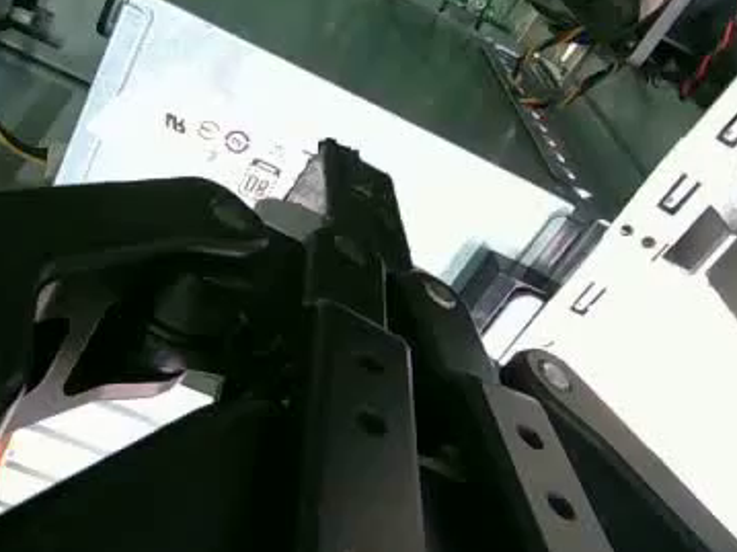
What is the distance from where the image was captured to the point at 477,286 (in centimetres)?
24.0

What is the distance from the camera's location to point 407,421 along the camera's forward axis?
91 mm

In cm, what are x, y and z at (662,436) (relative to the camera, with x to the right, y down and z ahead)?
(17.3, 9.5, 50.7)

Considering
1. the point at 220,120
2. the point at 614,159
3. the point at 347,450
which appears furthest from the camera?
the point at 614,159

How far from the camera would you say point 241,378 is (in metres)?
0.114

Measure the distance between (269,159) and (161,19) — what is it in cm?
4.7

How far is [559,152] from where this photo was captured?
10.52 inches

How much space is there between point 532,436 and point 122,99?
0.152 metres

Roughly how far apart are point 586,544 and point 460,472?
0.018 metres

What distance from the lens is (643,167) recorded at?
252 mm

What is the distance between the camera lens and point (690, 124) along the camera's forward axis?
0.737ft

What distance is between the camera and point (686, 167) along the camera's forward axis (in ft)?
0.698

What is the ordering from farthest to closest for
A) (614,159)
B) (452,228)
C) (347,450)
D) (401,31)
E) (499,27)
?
1. (499,27)
2. (401,31)
3. (614,159)
4. (452,228)
5. (347,450)

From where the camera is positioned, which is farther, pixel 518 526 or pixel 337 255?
pixel 337 255

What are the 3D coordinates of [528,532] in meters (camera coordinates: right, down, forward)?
(0.016, 0.025, 0.083)

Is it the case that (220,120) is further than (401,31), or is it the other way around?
(401,31)

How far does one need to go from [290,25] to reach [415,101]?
42 mm

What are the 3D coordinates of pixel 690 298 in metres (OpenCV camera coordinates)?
(0.169, 0.011, 0.449)

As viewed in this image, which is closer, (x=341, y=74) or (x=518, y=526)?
(x=518, y=526)

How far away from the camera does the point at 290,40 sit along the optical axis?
0.728 feet

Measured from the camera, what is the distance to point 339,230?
0.421 feet

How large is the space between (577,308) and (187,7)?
0.135 m

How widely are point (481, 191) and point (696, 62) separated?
6.2cm
